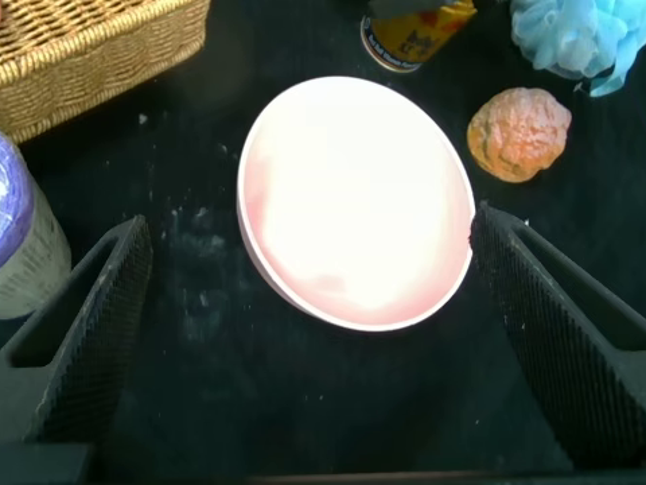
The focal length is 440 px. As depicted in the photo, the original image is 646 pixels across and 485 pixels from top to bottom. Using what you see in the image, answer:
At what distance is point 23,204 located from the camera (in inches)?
5.46

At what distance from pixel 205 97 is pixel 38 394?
27.1cm

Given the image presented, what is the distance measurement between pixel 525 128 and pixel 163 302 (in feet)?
0.995

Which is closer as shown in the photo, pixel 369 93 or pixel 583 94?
pixel 369 93

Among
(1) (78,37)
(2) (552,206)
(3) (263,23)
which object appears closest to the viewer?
(1) (78,37)

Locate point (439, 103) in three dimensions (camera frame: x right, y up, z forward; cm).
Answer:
(10.0, 12.1, 39.0)

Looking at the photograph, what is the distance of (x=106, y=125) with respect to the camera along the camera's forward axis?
264mm

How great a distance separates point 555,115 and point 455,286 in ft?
0.644

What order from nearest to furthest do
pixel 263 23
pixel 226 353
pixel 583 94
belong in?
1. pixel 226 353
2. pixel 263 23
3. pixel 583 94

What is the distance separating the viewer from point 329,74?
347mm

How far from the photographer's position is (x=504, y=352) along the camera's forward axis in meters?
0.354

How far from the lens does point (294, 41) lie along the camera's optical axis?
341 millimetres

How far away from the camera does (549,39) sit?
41.4cm

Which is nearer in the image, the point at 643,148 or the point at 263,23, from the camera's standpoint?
the point at 263,23

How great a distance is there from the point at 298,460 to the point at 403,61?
31.1 cm

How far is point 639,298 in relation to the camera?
1.429ft

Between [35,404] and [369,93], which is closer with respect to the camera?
[35,404]

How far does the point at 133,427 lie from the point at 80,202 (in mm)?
135

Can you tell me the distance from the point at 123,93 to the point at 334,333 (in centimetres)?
21.3

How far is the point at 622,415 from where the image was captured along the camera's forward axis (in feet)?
0.249

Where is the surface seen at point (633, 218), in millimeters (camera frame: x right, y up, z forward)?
(301, 23, 458)

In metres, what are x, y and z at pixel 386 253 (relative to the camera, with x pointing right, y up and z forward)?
(0.043, -0.008, 0.304)

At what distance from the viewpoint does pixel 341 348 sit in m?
0.297
